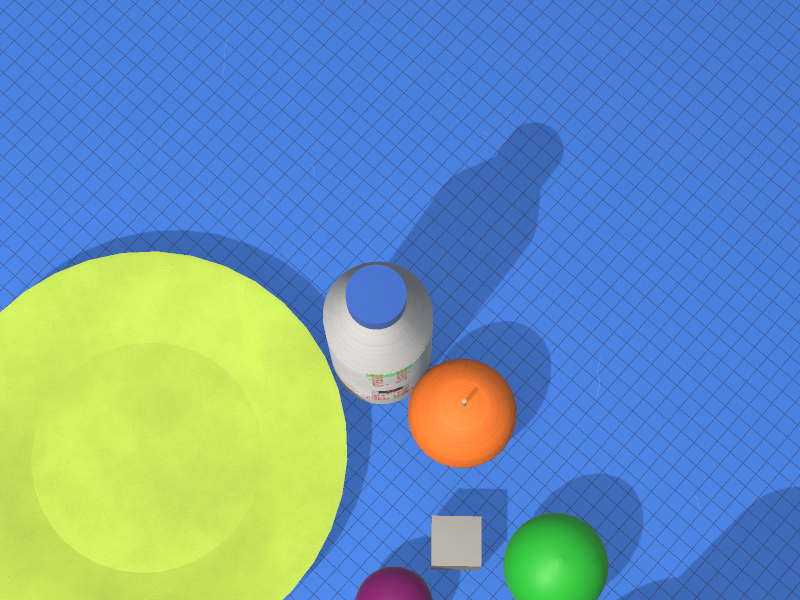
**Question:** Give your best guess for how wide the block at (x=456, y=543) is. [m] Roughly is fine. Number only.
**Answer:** 0.03

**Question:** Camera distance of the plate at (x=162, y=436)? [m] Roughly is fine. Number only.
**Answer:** 0.97

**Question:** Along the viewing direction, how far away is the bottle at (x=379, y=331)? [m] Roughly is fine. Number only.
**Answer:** 0.85

